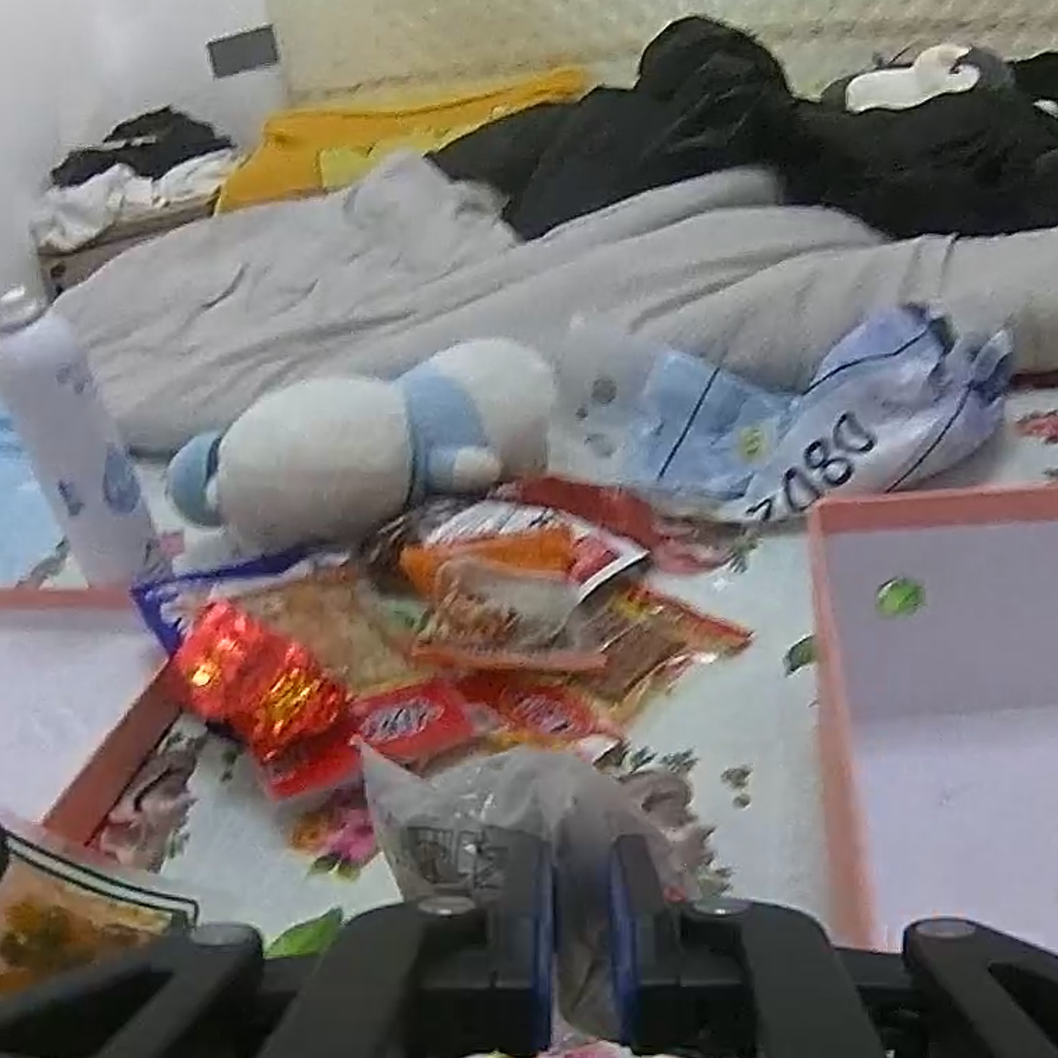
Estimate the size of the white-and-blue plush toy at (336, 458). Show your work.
Physical span ~ 26.0 cm
Endpoints: (182, 513), (554, 382)
Span in pixels = sqrt((554 - 182)**2 + (513 - 382)**2) = 394 px
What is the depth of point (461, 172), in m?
1.21
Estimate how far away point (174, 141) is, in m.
1.94
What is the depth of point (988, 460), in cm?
64.3
